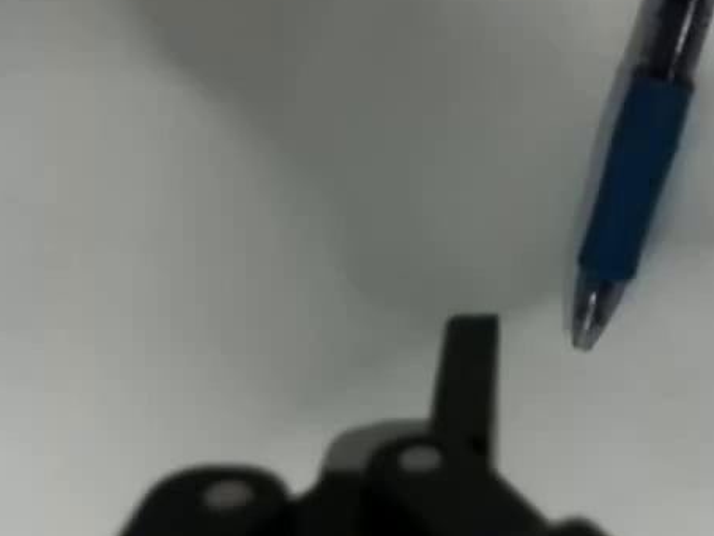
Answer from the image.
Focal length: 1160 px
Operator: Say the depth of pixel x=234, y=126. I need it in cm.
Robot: Pixel x=234, y=126 sits about 21.7 centimeters away.
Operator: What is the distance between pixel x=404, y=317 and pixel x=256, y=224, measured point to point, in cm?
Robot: That's roughly 3.4 centimeters.
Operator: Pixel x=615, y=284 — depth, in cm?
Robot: I'd estimate 21.7 centimeters.
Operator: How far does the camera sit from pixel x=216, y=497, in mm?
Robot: 115 millimeters from the camera.
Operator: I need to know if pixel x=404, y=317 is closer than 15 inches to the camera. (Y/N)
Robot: Y
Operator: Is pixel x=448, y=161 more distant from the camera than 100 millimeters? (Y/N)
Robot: Y
